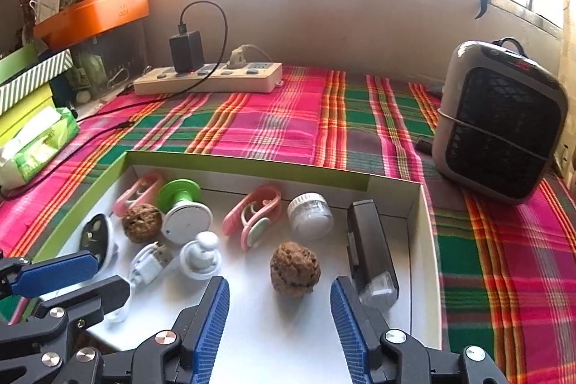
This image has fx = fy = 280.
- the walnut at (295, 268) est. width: 3 centimetres
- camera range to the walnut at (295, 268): 14 centimetres
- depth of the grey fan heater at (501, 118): 16 centimetres
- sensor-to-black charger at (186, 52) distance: 37 centimetres
